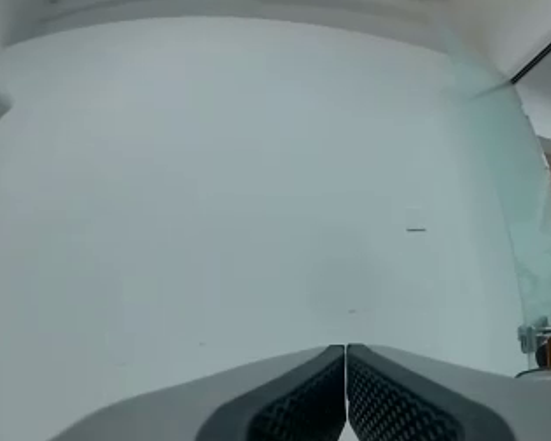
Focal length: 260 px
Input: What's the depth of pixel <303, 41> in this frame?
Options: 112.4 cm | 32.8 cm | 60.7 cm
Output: 112.4 cm
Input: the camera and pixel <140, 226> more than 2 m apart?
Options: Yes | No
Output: No
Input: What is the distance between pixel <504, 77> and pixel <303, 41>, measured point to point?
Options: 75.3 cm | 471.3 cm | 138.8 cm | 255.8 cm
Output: 138.8 cm
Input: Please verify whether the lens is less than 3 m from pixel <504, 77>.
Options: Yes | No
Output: Yes
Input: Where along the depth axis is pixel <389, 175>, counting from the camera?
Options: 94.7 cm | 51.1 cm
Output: 94.7 cm
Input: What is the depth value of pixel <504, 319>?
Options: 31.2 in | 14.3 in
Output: 31.2 in
